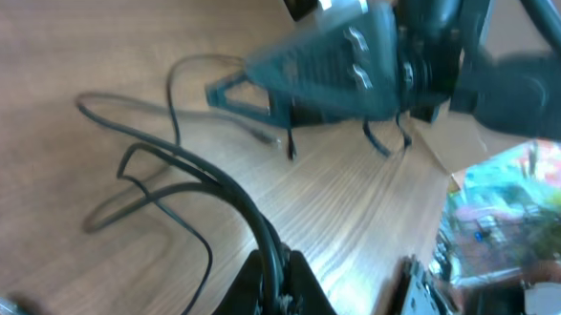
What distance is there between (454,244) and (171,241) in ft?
7.496

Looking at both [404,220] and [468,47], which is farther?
[404,220]

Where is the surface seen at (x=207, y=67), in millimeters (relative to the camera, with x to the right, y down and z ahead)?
(-93, -116, 396)

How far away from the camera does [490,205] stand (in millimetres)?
2045

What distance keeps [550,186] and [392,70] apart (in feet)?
7.594

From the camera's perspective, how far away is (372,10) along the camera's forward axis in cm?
16.2

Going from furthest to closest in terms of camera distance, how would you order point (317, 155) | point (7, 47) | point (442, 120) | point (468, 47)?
1. point (442, 120)
2. point (317, 155)
3. point (7, 47)
4. point (468, 47)

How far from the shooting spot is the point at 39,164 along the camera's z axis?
233 mm

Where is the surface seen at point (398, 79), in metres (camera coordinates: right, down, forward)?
(0.068, -0.045, 0.179)

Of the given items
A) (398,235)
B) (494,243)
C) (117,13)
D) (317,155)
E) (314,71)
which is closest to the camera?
(314,71)

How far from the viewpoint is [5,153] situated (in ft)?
0.732

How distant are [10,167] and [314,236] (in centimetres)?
30.3

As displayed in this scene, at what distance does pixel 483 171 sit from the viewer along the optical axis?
2.071 meters

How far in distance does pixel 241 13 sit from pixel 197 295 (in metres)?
0.424

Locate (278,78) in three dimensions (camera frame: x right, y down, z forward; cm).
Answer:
(-0.1, -4.1, 16.0)

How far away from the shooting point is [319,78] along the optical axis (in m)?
0.164

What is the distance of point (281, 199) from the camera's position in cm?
37.8

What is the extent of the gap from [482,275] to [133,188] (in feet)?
7.432

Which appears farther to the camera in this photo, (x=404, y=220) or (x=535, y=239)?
(x=535, y=239)

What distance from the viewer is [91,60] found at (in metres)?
0.298

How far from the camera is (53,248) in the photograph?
216 millimetres

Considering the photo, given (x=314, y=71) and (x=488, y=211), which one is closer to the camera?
(x=314, y=71)

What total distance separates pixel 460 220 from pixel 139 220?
2.346 m
